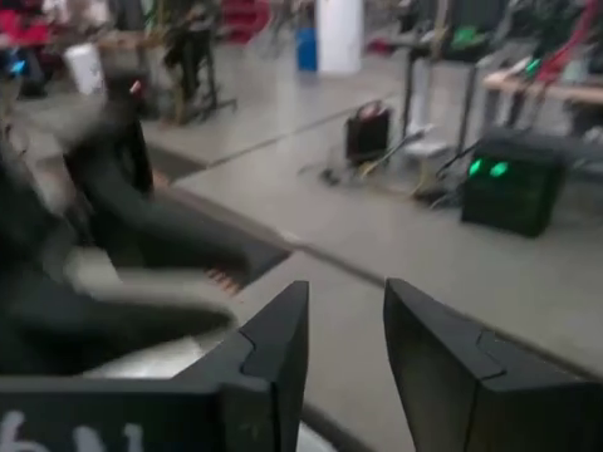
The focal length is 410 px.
How far are point 452,329 and point 151,244 from each other, in centimetres? Spell it out.
Answer:
Fifteen centimetres
how far away is point 460,352 from the camera in this shot
[centimetres] Spell it out.
Answer:
Seven centimetres
Is it point 152,117 or point 452,329 that's closer to the camera?
Answer:
Point 452,329
